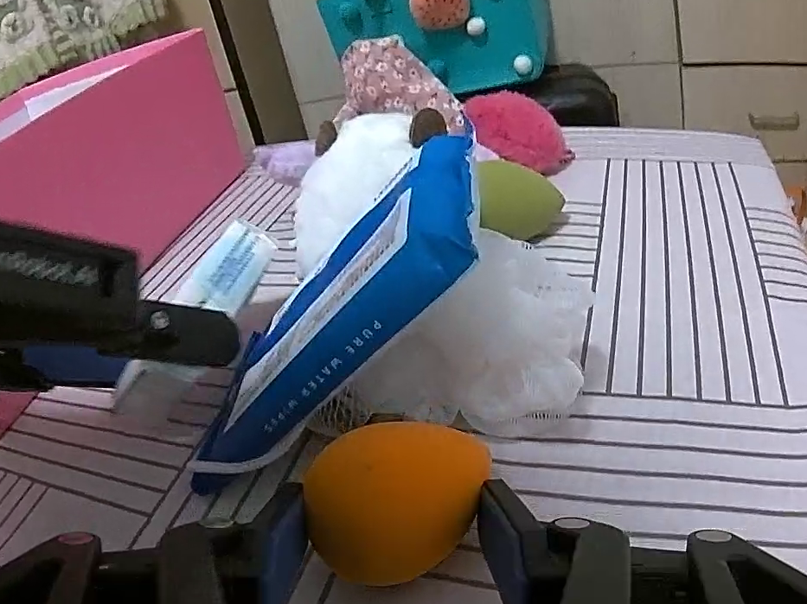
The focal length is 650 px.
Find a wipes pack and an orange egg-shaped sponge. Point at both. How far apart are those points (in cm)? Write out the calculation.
Wipes pack: at (407, 251), depth ≈ 14.3 cm
Orange egg-shaped sponge: at (388, 492), depth ≈ 14.3 cm
Difference across the image ≈ 5.4 cm
Depth difference = 14.3 − 14.3 = 0.0 cm
Straight-line distance = √(difference across the image² + depth difference²) = √(5.4² + 0.0²) = 5.4 cm
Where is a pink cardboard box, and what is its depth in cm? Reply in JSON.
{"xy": [124, 145], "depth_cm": 31.4}
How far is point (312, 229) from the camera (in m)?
0.24
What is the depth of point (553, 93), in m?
0.83
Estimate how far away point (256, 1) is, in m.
1.11
